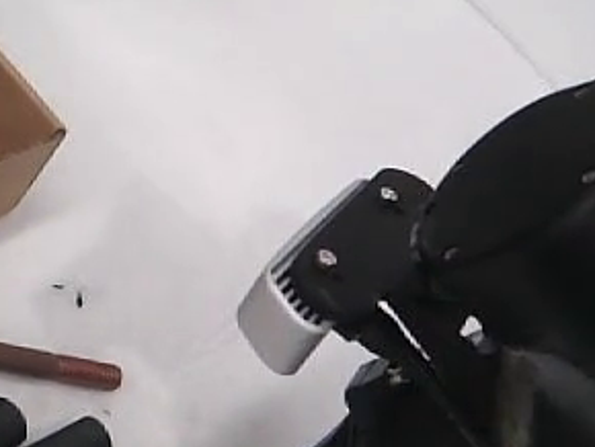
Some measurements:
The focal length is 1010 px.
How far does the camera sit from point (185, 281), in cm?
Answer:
It's about 42.3 cm away.
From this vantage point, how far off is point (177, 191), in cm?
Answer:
It's about 45.4 cm away.
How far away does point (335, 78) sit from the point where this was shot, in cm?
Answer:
The depth is 59.4 cm.
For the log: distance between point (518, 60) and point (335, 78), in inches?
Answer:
roughly 8.4 in
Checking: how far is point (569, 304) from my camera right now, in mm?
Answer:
I'd estimate 205 mm.
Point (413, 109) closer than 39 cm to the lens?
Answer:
no
